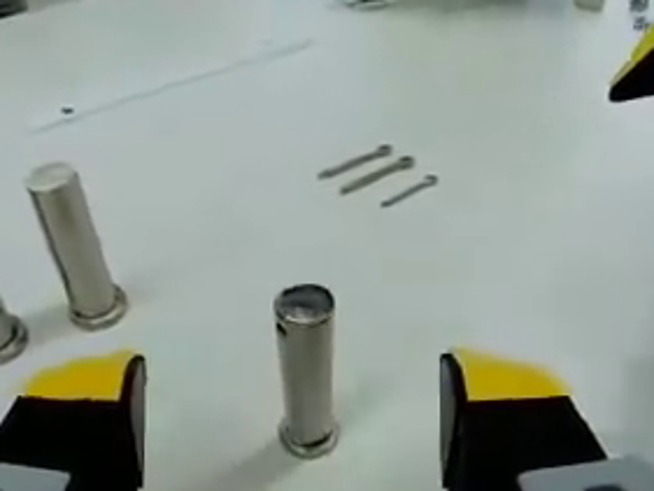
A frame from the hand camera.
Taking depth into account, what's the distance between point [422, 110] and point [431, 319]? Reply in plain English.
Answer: Roughly 199 millimetres.
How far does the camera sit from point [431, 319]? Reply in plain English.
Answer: About 192 millimetres.
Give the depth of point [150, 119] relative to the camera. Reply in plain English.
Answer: It's about 333 millimetres away.
